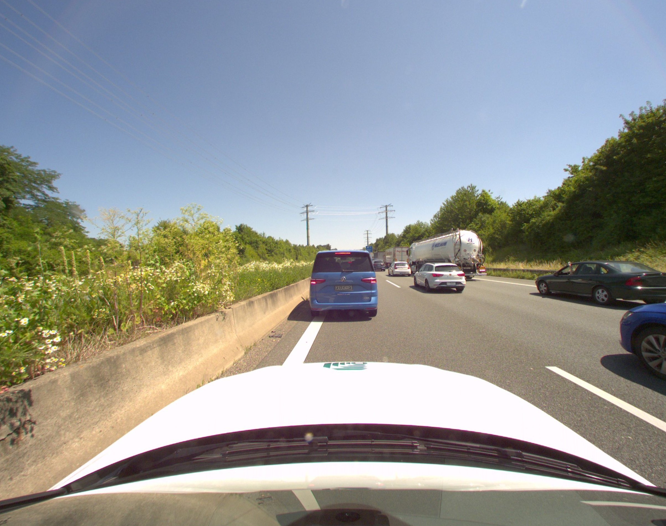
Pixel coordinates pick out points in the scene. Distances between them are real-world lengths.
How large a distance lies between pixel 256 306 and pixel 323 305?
1.88 metres

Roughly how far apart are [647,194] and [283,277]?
2584cm

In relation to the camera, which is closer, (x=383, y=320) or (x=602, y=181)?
(x=383, y=320)

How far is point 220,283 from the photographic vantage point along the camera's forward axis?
5101mm

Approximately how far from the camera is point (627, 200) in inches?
779

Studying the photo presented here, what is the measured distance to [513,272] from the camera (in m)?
22.0

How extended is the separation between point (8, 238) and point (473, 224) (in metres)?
53.1

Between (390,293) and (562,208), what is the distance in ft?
79.1

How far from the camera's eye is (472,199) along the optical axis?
4924 centimetres

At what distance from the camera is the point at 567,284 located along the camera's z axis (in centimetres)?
973

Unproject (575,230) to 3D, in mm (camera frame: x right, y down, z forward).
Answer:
(22075, -2939, 23752)

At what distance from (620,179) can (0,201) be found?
61.0 m

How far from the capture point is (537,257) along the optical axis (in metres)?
26.6

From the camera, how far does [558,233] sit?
991 inches

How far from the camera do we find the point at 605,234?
20.0 metres

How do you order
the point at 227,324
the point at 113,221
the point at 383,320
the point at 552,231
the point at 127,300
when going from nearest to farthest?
the point at 113,221
the point at 127,300
the point at 227,324
the point at 383,320
the point at 552,231

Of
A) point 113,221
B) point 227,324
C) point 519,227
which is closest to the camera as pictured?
point 113,221

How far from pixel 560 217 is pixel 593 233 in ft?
10.4

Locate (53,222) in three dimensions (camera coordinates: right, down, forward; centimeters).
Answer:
(-4279, -615, 4271)

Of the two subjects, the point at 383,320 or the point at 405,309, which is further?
the point at 405,309

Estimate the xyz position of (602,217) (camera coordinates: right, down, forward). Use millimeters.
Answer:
(24486, -4031, 23642)

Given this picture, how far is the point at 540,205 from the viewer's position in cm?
2811

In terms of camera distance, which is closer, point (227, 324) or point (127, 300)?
point (127, 300)
